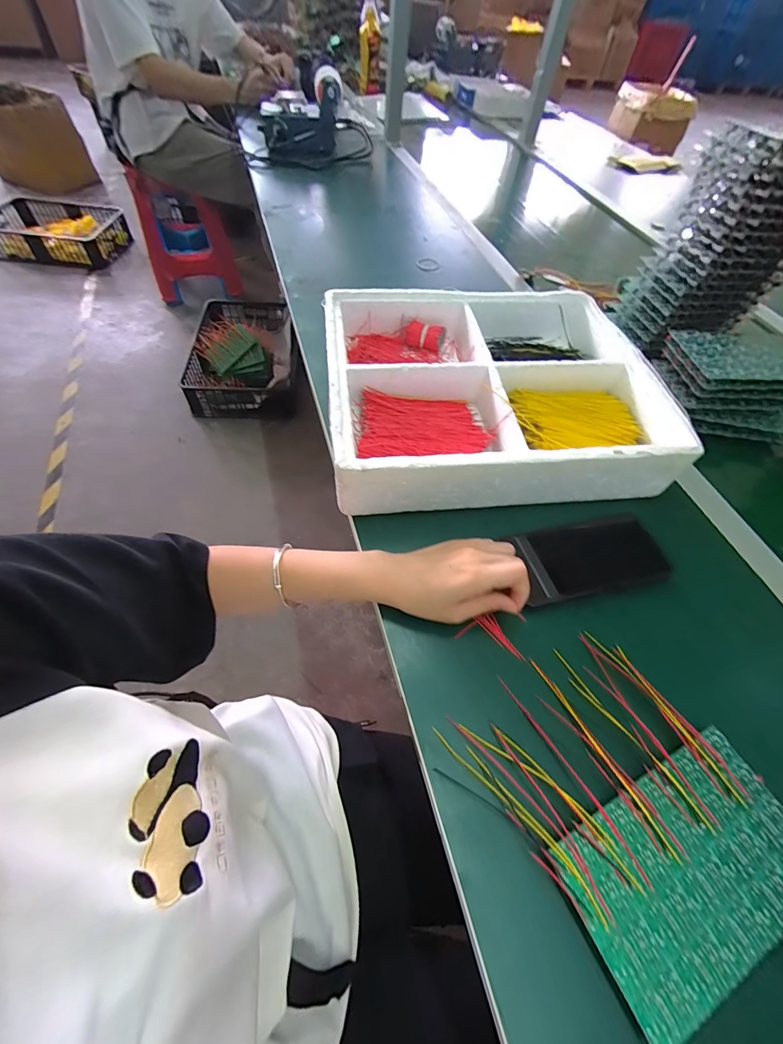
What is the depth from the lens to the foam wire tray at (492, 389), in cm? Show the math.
Edges: (329, 442), (693, 428)
True size across the line of sight ≈ 45.3 cm
Size in the image = √((693 − 329)² + (442 − 428)²) = 364 px
Focal length ≈ 400 px
Depth = focal length × true size / size in the image = 400 × 45.3 / 364 = 49.8 cm
